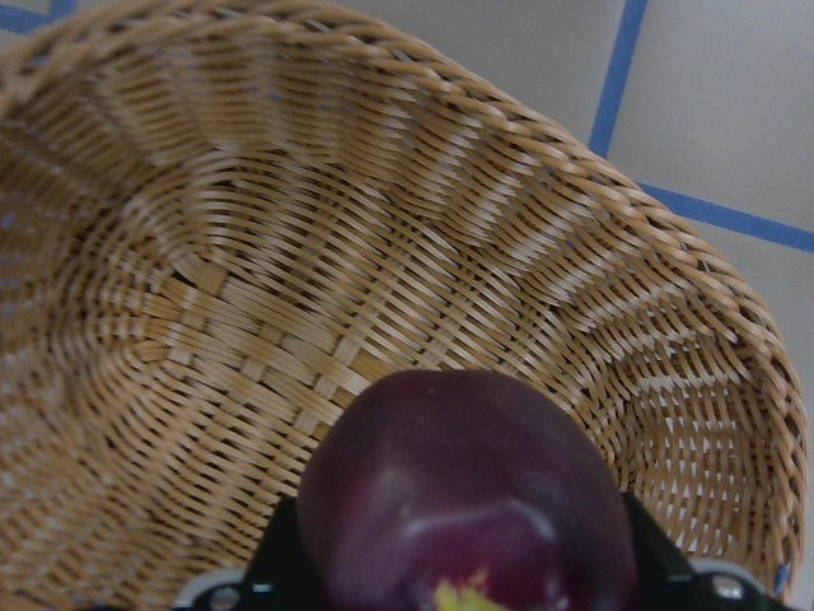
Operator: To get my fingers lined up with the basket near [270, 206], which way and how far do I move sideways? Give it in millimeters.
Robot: Left 69 millimeters.
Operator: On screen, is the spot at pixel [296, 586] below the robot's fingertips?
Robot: Yes.
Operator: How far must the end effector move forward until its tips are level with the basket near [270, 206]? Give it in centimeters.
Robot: About 9.1 centimeters.
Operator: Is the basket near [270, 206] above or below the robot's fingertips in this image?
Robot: Above.
